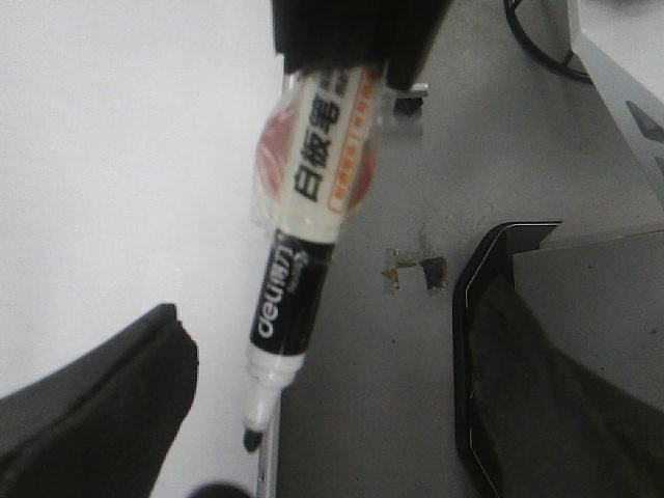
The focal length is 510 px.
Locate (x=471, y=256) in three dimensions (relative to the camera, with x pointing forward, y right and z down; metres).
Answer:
(1.021, 0.278, 0.062)

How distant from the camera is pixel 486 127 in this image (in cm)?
109.8

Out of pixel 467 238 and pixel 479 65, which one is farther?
pixel 479 65

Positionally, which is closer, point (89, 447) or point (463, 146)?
point (89, 447)

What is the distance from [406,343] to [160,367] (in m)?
0.95

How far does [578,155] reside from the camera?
3.467ft

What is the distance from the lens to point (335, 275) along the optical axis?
1.05 meters

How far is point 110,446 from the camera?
81mm

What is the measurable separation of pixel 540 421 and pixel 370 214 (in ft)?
3.28

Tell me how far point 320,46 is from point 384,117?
1056mm

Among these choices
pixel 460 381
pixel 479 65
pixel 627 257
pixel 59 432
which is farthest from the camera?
pixel 479 65

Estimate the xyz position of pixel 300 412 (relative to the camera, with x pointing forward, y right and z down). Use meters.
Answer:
(1.000, -0.064, 0.365)

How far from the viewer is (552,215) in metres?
1.03

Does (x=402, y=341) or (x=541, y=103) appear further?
(x=541, y=103)

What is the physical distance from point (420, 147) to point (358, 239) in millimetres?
243

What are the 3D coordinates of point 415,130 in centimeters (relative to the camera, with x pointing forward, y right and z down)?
(111.7, 18.1, -21.0)

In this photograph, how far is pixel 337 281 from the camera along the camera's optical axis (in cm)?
105.1

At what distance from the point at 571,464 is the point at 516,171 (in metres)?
1.06

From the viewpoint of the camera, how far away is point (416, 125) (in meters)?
1.12

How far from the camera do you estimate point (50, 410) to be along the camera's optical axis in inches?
2.83

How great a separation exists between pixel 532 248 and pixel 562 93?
412mm

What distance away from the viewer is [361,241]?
1.07 m

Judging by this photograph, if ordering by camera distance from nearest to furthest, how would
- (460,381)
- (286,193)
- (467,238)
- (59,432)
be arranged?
(59,432) → (286,193) → (460,381) → (467,238)
